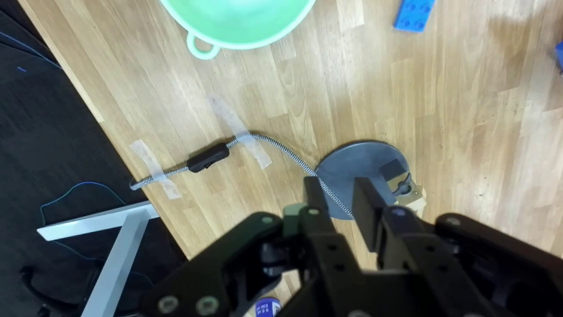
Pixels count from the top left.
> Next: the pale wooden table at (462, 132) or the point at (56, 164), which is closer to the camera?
the pale wooden table at (462, 132)
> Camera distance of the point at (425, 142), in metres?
0.459 metres
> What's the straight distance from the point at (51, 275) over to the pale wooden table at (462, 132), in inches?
78.3 inches
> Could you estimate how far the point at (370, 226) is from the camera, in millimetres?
144 millimetres
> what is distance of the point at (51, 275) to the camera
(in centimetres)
166.8 centimetres
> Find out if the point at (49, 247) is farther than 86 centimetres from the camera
yes
